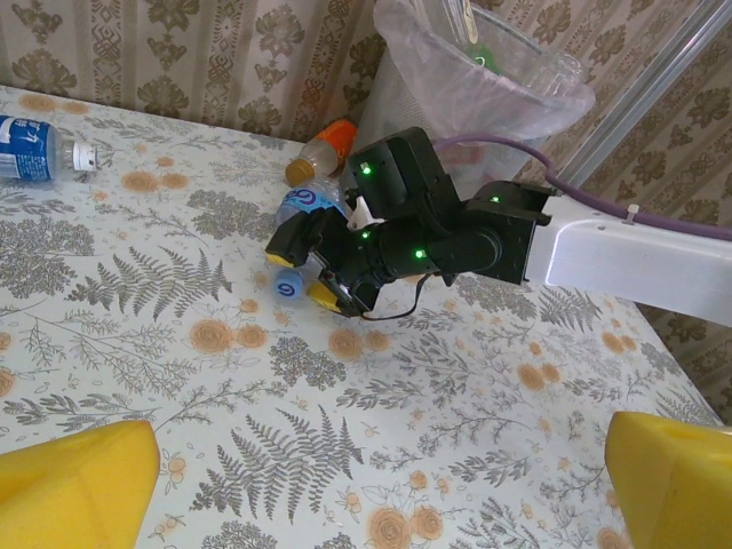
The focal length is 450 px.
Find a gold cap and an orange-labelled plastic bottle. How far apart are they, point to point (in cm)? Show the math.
Gold cap: at (301, 170), depth ≈ 63.6 cm
Orange-labelled plastic bottle: at (324, 153), depth ≈ 66.4 cm
Gap across the image ≈ 4.4 cm
Depth gap = 66.4 − 63.6 = 2.8 cm
Distance = √(gap across the image² + depth gap²) = √(4.4² + 2.8²) = 5.2 cm
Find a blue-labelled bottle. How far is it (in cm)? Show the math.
Position in the image: (37, 153)
Opposite edges: (48, 124), (48, 178)
Apparent size = 178 − 124 = 54 px
Real size ≈ 5.7 cm
Depth = focal length × real size / apparent size = 450 × 5.7 / 54 = 47.5 cm
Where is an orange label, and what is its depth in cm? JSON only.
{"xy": [339, 134], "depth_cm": 68.6}
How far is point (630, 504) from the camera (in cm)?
8.6
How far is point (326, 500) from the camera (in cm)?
39.4
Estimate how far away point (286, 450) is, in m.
0.409
